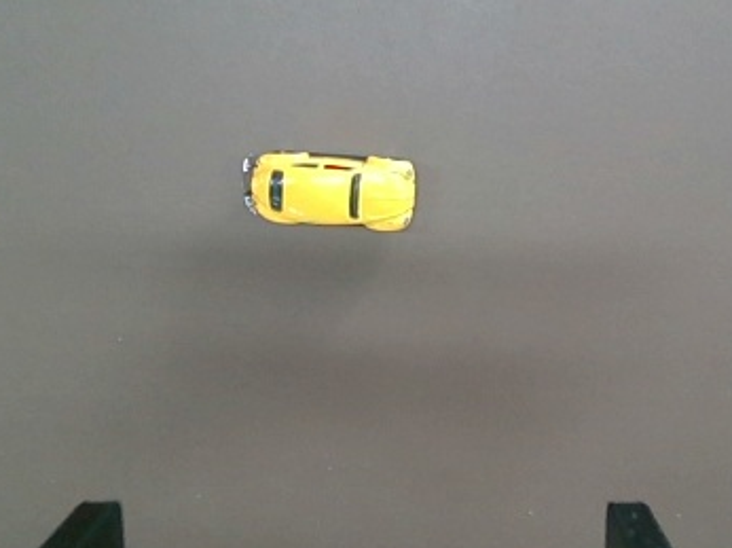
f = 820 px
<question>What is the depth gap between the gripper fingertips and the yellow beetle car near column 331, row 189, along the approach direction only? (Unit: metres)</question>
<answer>0.36 m in the pointing direction.</answer>
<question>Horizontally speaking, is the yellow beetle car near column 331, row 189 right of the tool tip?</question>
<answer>No.</answer>
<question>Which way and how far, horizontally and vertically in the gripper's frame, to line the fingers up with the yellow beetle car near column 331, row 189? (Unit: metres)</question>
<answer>The gripper should go 0.05 m to the left and 0.04 m up.</answer>
